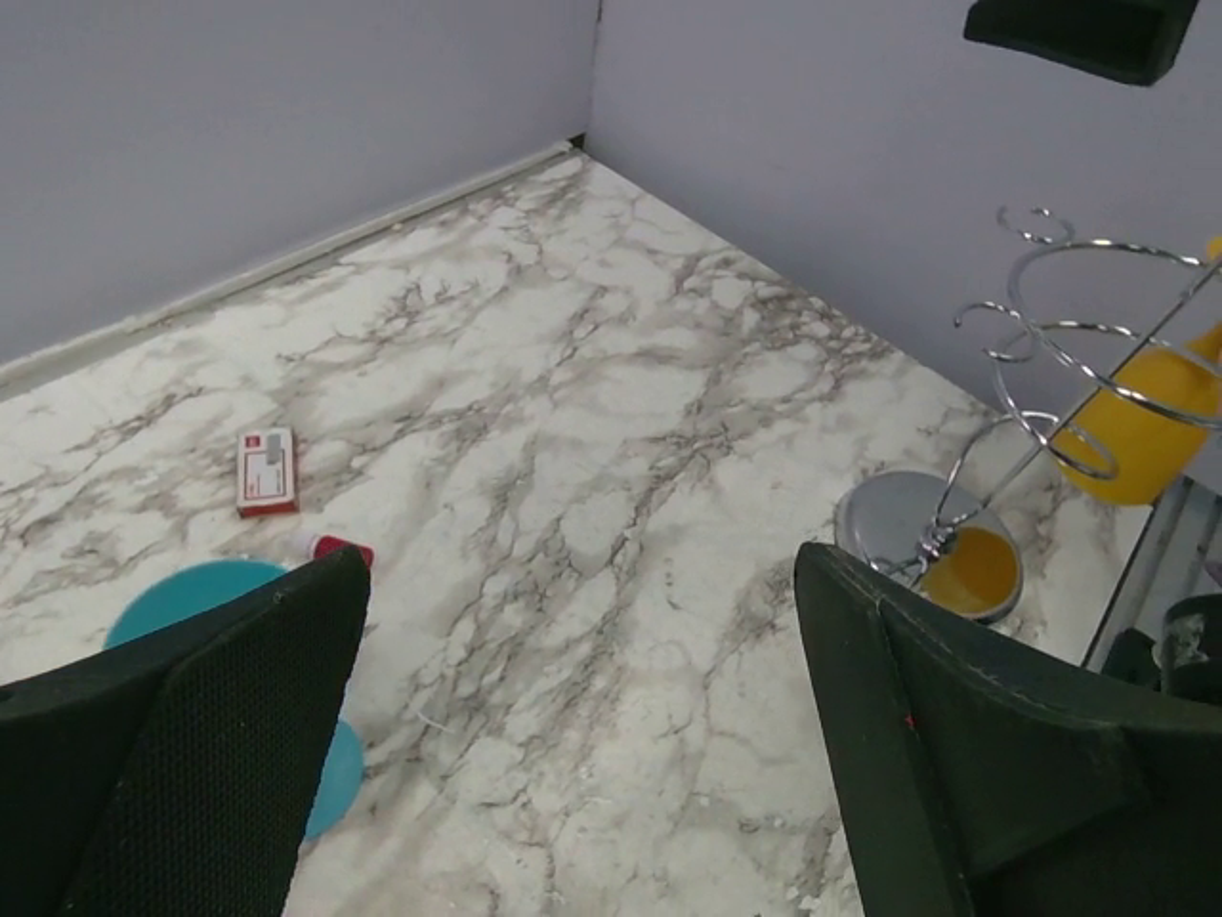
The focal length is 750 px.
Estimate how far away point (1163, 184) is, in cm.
58.4
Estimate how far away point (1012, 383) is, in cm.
74.6
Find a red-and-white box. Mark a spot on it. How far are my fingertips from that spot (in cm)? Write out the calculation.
Where the fingertips would meet: pixel (581, 561), depth ≈ 14.9 cm
Red-and-white box: pixel (264, 449), depth ≈ 53.4 cm
Ahead = object depth - fingertip depth = 53.4 - 14.9 = 38.5 cm
Right of the fingertips ≈ -24.6 cm
Down from the fingertips ≈ -3.2 cm
Distance = √(ahead² + right² + down²) = √(38.5² + (-24.6)² + (-3.2)²) = 45.8 cm
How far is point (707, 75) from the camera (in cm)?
79.0
